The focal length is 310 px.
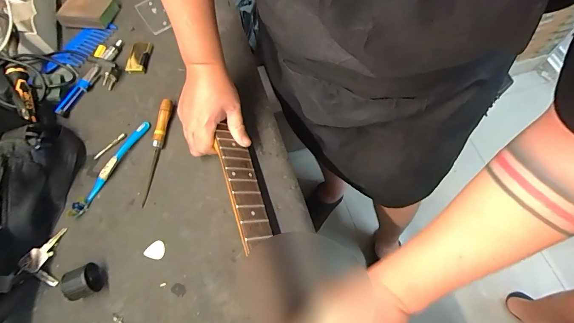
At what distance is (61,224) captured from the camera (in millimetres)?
487

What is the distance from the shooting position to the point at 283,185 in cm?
49.8

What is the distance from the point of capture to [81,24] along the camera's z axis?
2.100 feet

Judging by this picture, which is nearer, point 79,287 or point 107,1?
point 79,287

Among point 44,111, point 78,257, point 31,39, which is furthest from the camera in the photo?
point 31,39

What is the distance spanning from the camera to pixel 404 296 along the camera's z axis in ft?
1.097

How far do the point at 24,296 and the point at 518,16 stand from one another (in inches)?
24.13

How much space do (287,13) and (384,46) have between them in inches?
5.03

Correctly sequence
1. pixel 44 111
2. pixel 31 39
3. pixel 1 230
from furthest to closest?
pixel 31 39, pixel 44 111, pixel 1 230

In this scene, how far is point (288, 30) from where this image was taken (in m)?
0.333

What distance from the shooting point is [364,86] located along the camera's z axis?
403 mm

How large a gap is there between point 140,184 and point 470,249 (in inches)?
18.38

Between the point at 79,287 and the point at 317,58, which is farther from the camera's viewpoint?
the point at 79,287

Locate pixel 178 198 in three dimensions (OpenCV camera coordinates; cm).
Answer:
(-17.3, 5.9, 50.1)

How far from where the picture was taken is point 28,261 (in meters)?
0.454

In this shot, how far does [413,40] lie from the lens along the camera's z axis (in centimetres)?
21.6

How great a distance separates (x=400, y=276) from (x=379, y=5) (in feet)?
0.891

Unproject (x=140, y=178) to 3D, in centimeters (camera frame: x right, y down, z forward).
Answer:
(-24.1, 2.8, 51.5)

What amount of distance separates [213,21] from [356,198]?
962mm

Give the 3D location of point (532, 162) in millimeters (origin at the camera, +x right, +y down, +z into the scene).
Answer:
(219, 1, 280)

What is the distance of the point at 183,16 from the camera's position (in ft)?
1.403

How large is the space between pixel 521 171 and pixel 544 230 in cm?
5.4

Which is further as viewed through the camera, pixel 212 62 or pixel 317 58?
pixel 212 62
